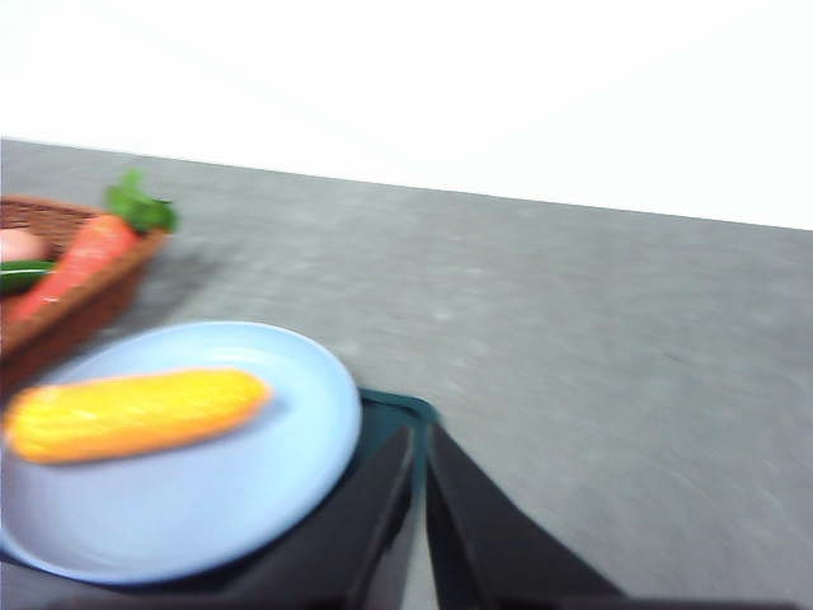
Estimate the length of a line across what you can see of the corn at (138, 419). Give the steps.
Actual size ~ 4.4 cm
Edges: (134, 376), (142, 453)
Apparent size = sqrt((142 - 134)**2 + (453 - 376)**2) = 77 px
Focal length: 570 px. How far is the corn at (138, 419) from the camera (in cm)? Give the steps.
Depth = focal length * actual size / apparent size = 570 * 4.4 / 77 = 32.6 cm
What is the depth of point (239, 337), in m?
0.405
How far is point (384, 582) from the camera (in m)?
0.083
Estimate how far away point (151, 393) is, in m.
0.324
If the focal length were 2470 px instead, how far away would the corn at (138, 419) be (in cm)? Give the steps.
Depth = focal length * actual size / apparent size = 2470 * 4.4 / 77 = 141.1 cm
